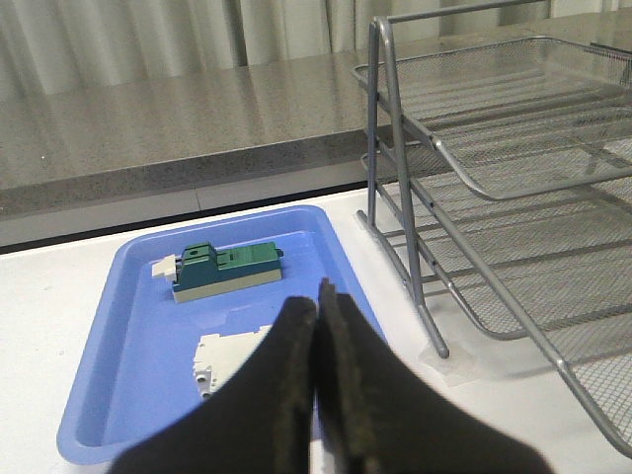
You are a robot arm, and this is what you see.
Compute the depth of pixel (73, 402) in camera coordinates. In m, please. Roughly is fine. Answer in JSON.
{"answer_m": 0.40}

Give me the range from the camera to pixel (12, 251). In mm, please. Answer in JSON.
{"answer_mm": 707}

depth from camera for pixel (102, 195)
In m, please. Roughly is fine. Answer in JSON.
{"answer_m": 0.68}

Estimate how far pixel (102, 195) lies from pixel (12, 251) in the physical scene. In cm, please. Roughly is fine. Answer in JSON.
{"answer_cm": 16}

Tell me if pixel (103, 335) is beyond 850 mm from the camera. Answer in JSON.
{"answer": false}

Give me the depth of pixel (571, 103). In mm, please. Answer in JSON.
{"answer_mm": 501}

